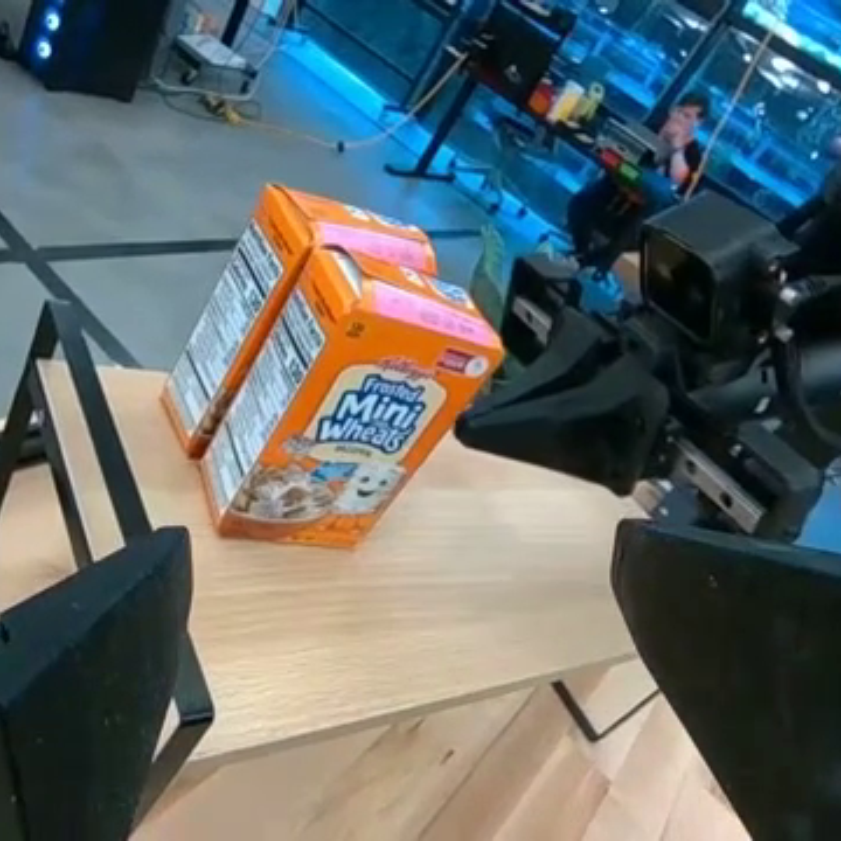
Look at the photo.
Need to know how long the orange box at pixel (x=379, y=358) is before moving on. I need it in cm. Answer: roughly 12.9 cm
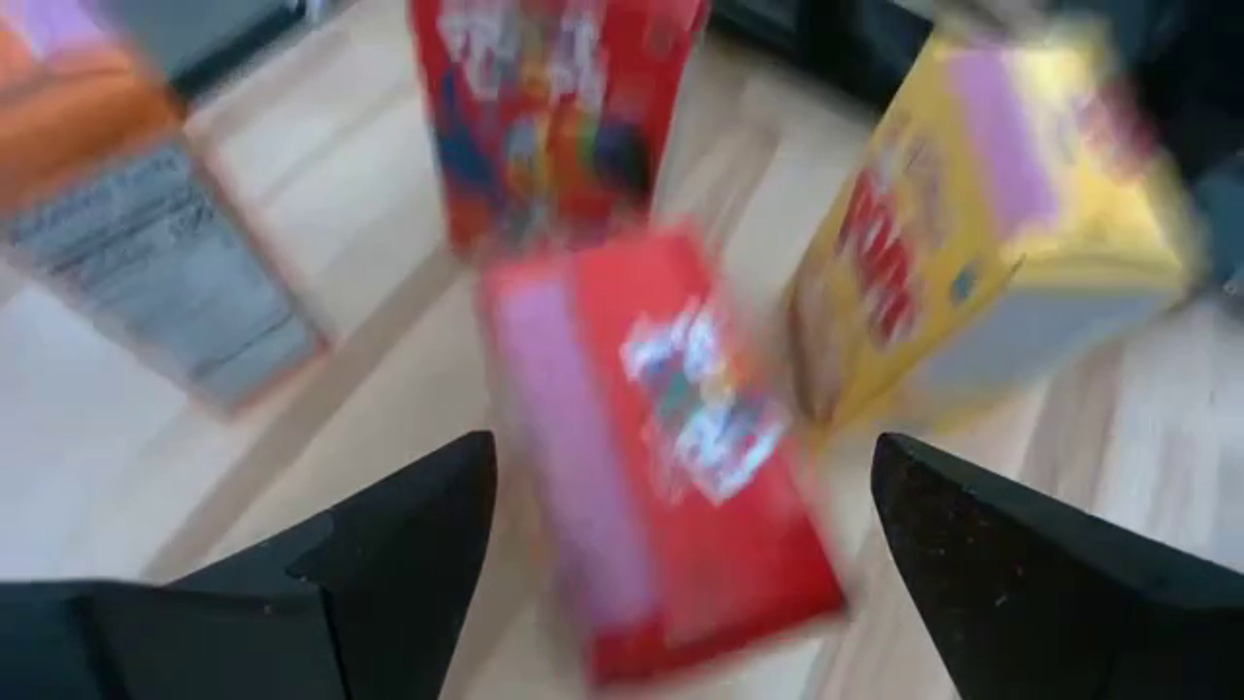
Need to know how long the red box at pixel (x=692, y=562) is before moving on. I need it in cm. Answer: roughly 6.7 cm
